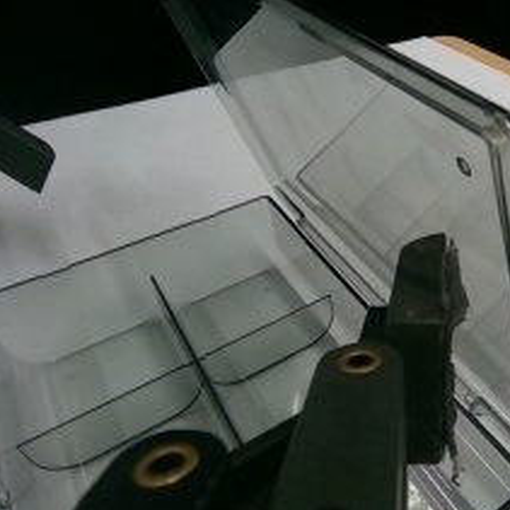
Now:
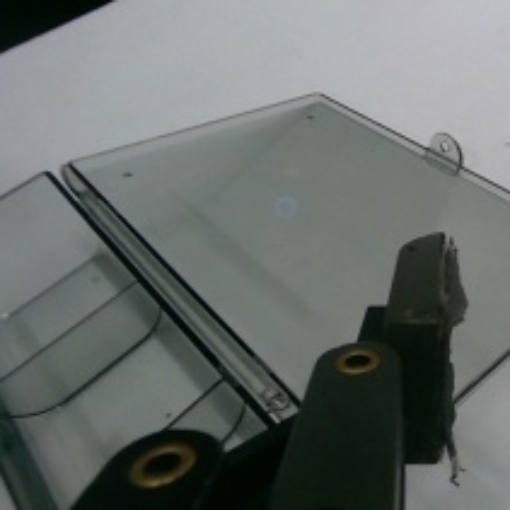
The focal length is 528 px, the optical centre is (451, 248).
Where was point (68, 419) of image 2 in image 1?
[244, 395]
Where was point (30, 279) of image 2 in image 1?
[218, 276]
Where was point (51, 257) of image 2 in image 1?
[239, 263]
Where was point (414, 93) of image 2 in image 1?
out of view
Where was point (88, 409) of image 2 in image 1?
[261, 390]
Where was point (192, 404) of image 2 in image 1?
hidden
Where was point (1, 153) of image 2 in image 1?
[183, 172]
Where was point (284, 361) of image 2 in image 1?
hidden
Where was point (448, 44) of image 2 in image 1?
out of view
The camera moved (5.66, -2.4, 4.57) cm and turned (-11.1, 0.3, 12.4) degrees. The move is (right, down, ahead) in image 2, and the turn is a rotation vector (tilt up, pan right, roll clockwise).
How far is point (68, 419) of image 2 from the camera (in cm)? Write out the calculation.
Match in image 1: (244, 395)
Lens distortion: small
With the camera's turn undone = (244, 395) rotated by (11.1, -0.3, -12.4) degrees = (274, 329)
Disparity in x = 274 − 68 = 206 px
Pixels from centre = 274 − 451 = -177 px
Depth = (focal length × move right − pixels from centre × move ahead) ÷ disparity = (528 × 5.66 − (-177) × 4.57) ÷ 206 = (2988.48 − (-808.89)) ÷ 206 = 3797.37 ÷ 206 = 18.4 cm
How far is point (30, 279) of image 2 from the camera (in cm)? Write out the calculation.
Match in image 1: (218, 276)
Lens distortion: small
With the camera's turn undone = (218, 276) rotated by (11.1, -0.3, -12.4) degrees = (215, 224)
Disparity in x = 215 − 30 = 185 px
Pixels from centre = 215 − 451 = -236 px
Depth = (focal length × move right − pixels from centre × move ahead) ÷ disparity = (528 × 5.66 − (-236) × 4.57) ÷ 185 = (2988.48 − (-1078.52)) ÷ 185 = 4067 ÷ 185 = 22.0 cm
